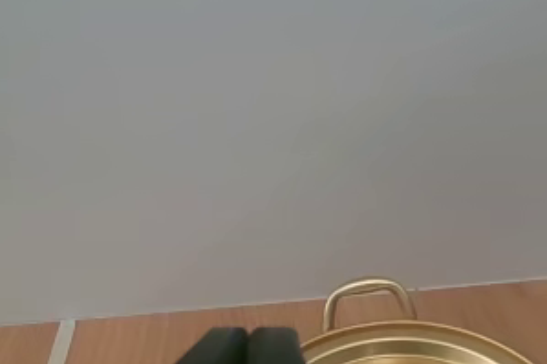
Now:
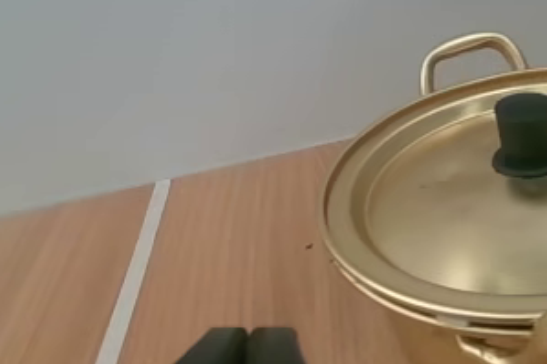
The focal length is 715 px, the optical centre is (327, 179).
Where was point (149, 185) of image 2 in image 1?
[53, 324]
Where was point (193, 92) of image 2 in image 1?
[111, 250]
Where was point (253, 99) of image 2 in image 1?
[167, 262]
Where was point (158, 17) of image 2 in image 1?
[89, 185]
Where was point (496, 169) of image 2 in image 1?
out of view
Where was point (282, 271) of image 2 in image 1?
out of view
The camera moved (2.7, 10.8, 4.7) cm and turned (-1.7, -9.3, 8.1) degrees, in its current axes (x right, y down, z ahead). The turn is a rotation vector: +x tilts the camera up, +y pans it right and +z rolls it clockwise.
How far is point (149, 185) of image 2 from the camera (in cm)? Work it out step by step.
Same point in image 1: (53, 324)
Lens distortion: small
Corrected for the turn = (53, 324) rotated by (1.7, 9.3, -8.1) degrees = (200, 323)
Parallax in y = 323 − 185 = 138 px
Pixels from centre = 323 − 179 = 144 px
Depth = (focal length × move down − pixels from centre × move ahead) ÷ parallax = (715 × 10.8 − 144 × 4.7) ÷ 138 = (7722 − 676.8) ÷ 138 = 7045.2 ÷ 138 = 51.1 cm
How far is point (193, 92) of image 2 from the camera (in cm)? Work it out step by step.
Same point in image 1: (111, 250)
Lens distortion: small
Corrected for the turn = (111, 250) rotated by (1.7, 9.3, -8.1) degrees = (243, 247)
Parallax in y = 247 − 92 = 155 px
Pixels from centre = 247 − 179 = 68 px
Depth = (focal length × move down − pixels from centre × move ahead) ÷ parallax = (715 × 10.8 − 68 × 4.7) ÷ 155 = (7722 − 319.6) ÷ 155 = 7402.4 ÷ 155 = 47.8 cm
